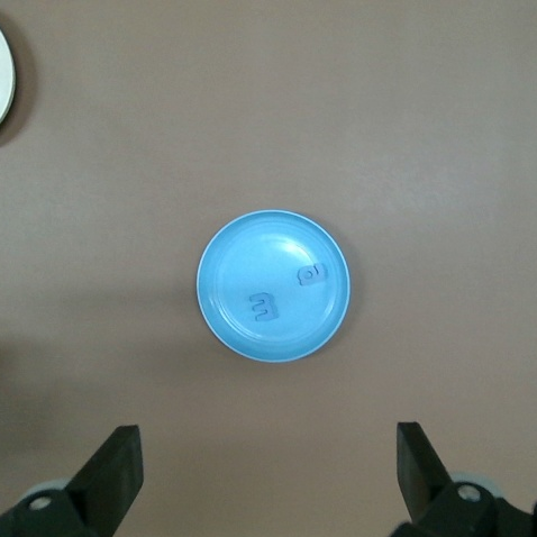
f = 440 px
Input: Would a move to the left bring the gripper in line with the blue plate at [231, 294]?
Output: yes
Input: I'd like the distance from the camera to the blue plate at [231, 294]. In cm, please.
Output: 57.9
